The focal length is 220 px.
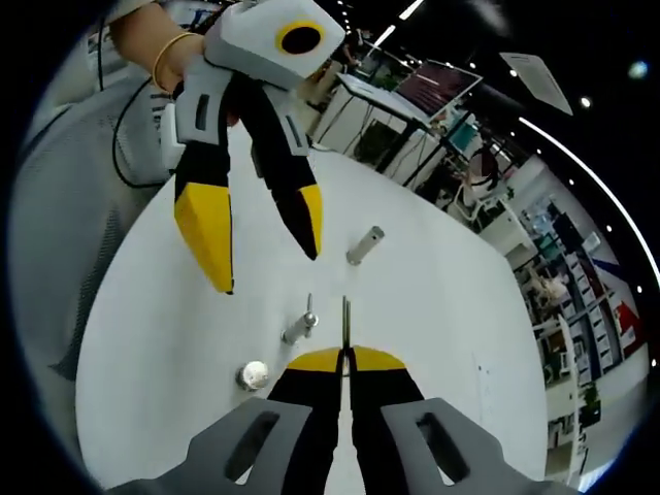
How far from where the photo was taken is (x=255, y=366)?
0.395ft

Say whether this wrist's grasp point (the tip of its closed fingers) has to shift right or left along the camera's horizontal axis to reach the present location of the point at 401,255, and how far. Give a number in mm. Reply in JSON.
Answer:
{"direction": "right", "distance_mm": 105}

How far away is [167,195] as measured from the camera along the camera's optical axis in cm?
21.6

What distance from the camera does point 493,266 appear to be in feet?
2.12

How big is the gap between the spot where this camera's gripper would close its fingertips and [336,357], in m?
0.03

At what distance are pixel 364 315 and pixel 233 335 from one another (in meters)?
0.16

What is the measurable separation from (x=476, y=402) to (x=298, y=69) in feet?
1.62

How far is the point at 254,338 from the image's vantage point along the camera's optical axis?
0.19 meters

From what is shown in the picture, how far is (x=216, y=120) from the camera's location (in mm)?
77

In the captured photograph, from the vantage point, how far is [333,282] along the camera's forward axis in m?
0.28

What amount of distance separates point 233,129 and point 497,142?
20.148 feet

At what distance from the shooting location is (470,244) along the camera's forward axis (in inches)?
24.25

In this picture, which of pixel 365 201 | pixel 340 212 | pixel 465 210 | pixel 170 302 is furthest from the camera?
pixel 465 210

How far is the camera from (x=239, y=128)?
1.248 feet

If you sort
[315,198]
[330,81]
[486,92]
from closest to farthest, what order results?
[315,198] → [486,92] → [330,81]

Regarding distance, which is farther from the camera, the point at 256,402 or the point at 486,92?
the point at 486,92

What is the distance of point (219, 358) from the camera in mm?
159

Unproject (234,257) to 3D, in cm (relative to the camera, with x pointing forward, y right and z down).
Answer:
(22.6, -11.9, 0.6)

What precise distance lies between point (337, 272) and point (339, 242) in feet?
0.18

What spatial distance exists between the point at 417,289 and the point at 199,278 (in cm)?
31.9

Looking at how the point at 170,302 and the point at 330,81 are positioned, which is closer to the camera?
the point at 170,302

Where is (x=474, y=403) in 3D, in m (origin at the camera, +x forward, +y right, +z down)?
(0.258, 0.233, 0.264)

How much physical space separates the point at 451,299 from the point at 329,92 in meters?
3.65

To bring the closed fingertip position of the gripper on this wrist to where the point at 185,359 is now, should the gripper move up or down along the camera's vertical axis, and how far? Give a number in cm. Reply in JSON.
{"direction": "down", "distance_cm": 3.4}

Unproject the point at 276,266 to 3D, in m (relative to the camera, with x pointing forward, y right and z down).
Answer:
(0.248, -0.075, 0.017)

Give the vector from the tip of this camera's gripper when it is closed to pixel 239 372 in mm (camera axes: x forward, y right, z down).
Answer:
(35, -95, 47)

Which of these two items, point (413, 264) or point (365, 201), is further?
point (365, 201)
